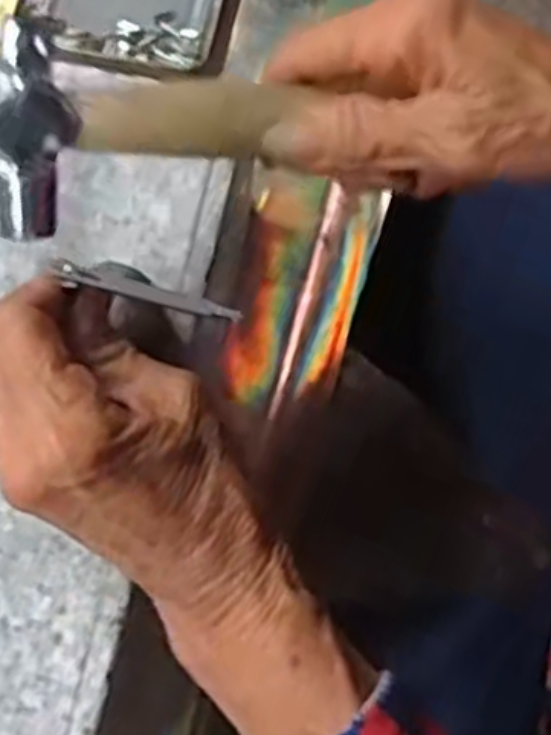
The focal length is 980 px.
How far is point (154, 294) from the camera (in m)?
0.282
